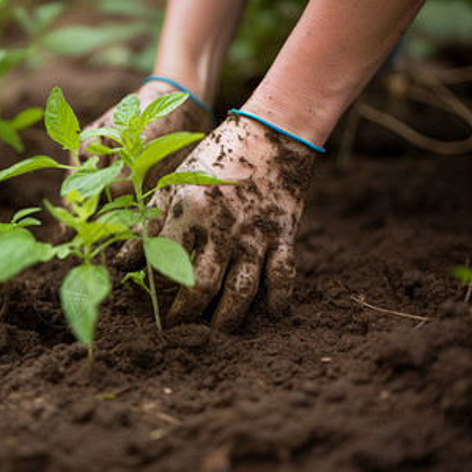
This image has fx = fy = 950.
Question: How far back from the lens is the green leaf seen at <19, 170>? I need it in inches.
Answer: 21.9 in

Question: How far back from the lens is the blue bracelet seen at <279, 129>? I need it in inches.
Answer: 23.7 in

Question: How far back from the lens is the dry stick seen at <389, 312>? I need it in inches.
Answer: 23.7 in

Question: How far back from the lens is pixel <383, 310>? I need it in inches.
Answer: 23.8 in

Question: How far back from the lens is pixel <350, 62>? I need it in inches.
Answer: 23.4 in

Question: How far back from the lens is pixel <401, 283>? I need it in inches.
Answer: 25.2 in

